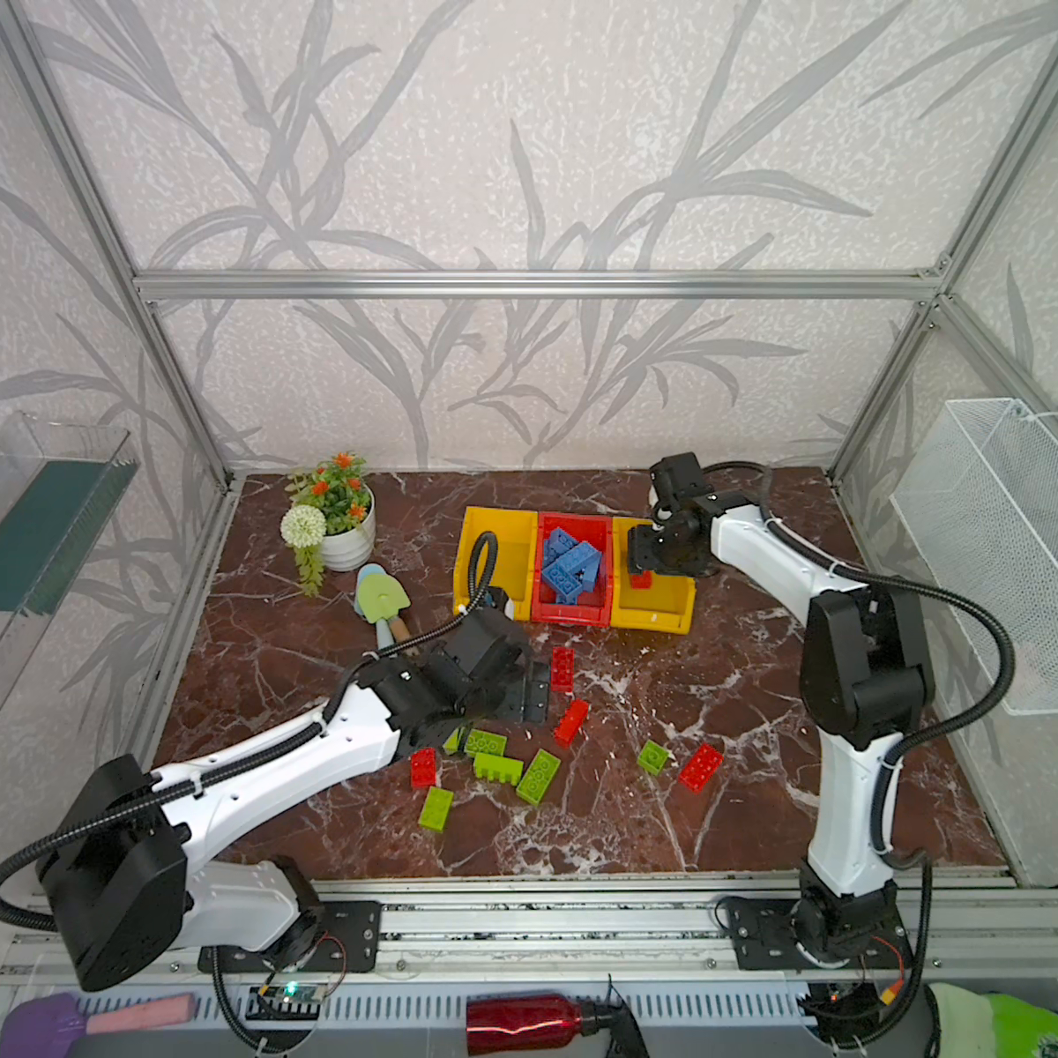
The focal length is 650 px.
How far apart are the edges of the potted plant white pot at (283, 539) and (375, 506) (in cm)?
14.9
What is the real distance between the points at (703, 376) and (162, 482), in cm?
93.4
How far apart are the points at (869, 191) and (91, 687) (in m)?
1.267
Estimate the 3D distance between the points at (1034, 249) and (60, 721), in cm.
138.7
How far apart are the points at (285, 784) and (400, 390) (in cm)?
79.1
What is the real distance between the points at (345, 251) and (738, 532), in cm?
68.0
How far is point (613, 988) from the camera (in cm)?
69.4
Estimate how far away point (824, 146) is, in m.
0.844
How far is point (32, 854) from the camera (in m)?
0.395
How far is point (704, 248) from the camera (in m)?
0.947
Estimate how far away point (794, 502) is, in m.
1.193
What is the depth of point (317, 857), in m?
0.810
